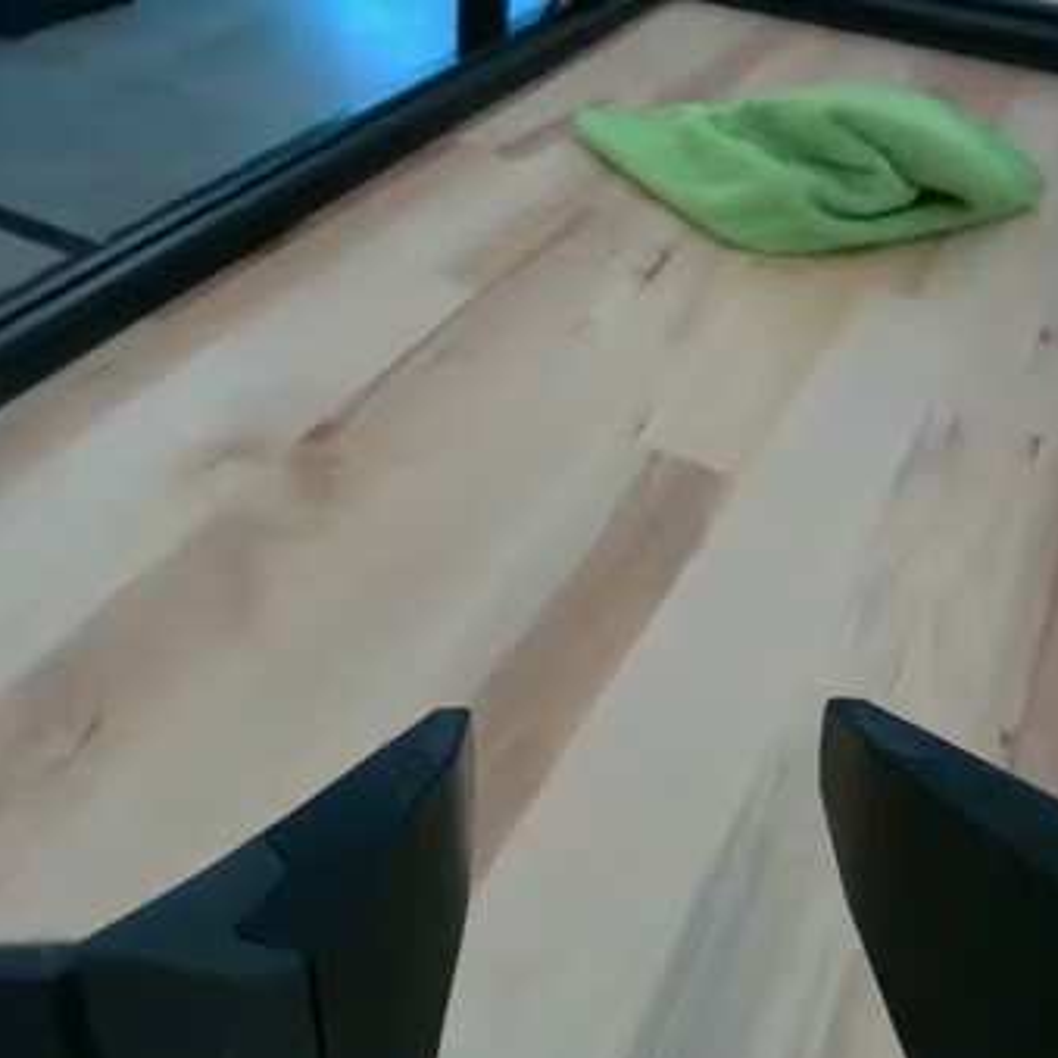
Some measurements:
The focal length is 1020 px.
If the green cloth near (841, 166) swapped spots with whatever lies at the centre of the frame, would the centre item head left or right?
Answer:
right
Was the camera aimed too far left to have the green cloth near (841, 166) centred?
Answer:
yes
